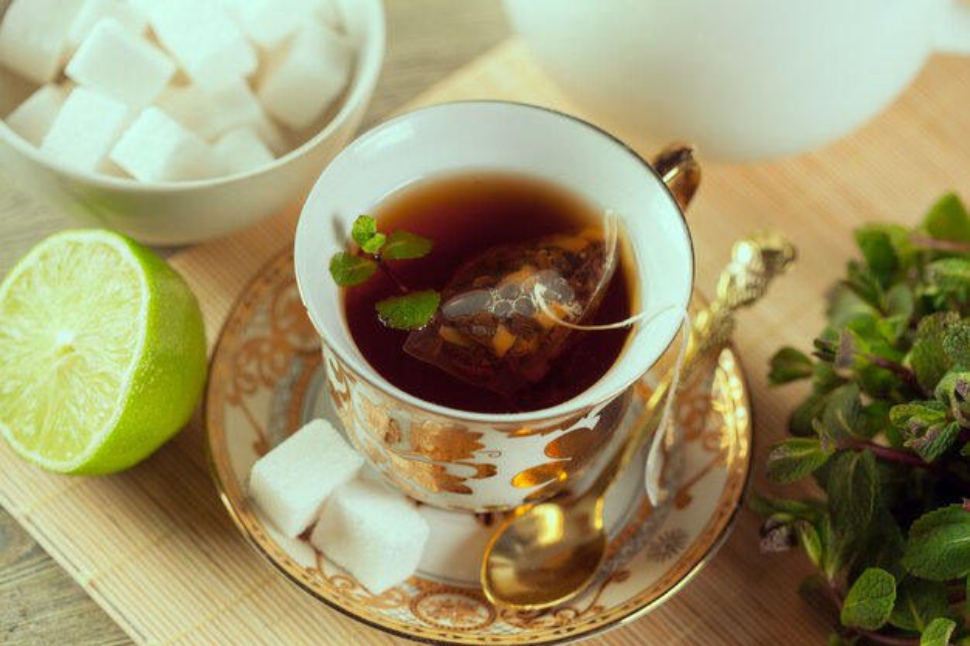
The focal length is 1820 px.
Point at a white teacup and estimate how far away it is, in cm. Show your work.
Position in the image: (476, 437)
Opposite edges: (448, 505), (529, 106)
Span in pixels = sqrt((529 - 448)^2 + (505 - 106)^2) = 407 px
True span: about 8.5 cm
Distance = focal length * true span / span in pixels = 1820 * 8.5 / 407 = 38.0 cm
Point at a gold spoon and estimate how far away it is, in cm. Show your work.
Position in the image: (574, 524)
Opposite edges: (505, 604), (781, 236)
Span in pixels = sqrt((781 - 505)^2 + (604 - 236)^2) = 460 px
True span: about 10.1 cm
Distance = focal length * true span / span in pixels = 1820 * 10.1 / 460 = 40.0 cm
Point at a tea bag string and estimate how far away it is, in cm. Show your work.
Position in the image: (629, 321)
Opposite edges: (608, 209), (657, 504)
Span in pixels = sqrt((657 - 608)^2 + (504 - 209)^2) = 299 px
True span: about 6.6 cm
Distance = focal length * true span / span in pixels = 1820 * 6.6 / 299 = 40.2 cm
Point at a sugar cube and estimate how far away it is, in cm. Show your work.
Position in the image: (302, 476)
Opposite edges: (265, 513), (340, 434)
Span in pixels = sqrt((340 - 265)^2 + (513 - 434)^2) = 109 px
True span: about 2.3 cm
Distance = focal length * true span / span in pixels = 1820 * 2.3 / 109 = 38.4 cm
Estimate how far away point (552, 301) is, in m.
0.38
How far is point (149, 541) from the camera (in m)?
0.40
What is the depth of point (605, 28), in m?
0.42
